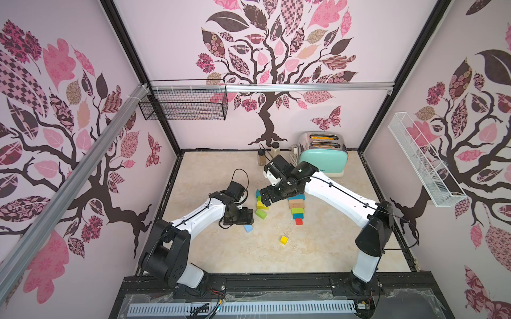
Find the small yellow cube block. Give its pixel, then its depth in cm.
(284, 240), 85.7 cm
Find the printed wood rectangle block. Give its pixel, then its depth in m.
(292, 205), 0.978 m
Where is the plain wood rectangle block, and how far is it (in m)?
(292, 202), 0.990 m
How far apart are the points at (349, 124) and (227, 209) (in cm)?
90.3
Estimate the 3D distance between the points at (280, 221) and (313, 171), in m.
0.46
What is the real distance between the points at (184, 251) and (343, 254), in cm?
68.5
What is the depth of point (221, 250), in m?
0.85
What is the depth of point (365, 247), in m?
0.50
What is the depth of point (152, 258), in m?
0.46
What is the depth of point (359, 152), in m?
1.26
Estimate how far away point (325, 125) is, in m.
1.15
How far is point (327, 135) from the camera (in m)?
1.05
